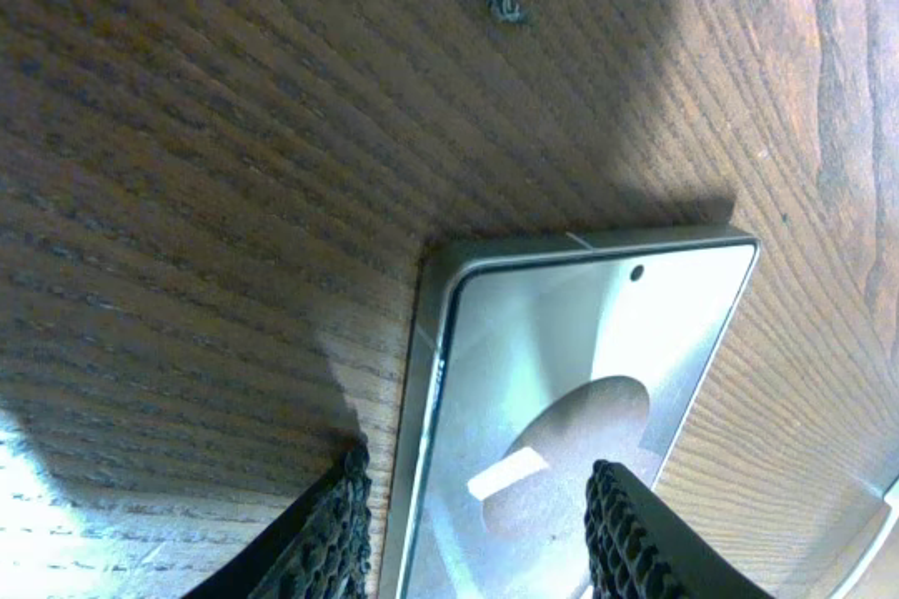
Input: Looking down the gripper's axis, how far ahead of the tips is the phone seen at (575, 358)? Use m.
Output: That'd be 0.015 m.
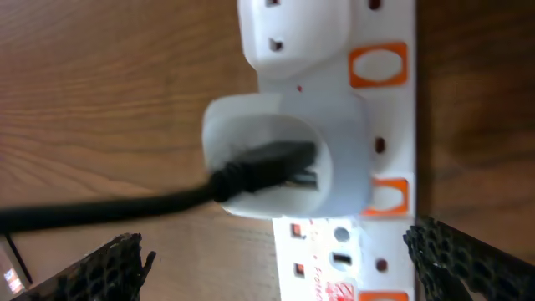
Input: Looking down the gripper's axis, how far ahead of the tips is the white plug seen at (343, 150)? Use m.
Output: That'd be 0.006 m.
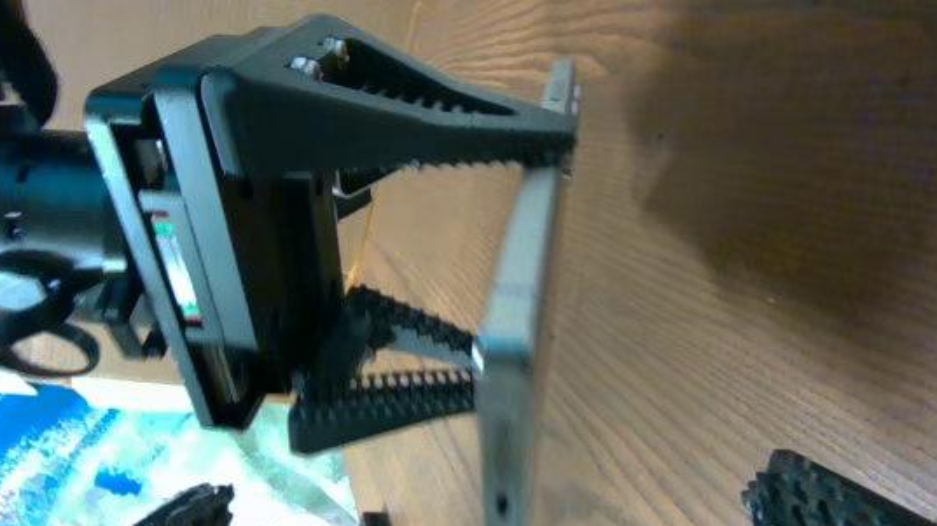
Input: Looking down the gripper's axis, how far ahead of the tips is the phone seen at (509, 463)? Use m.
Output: That'd be 0.008 m.
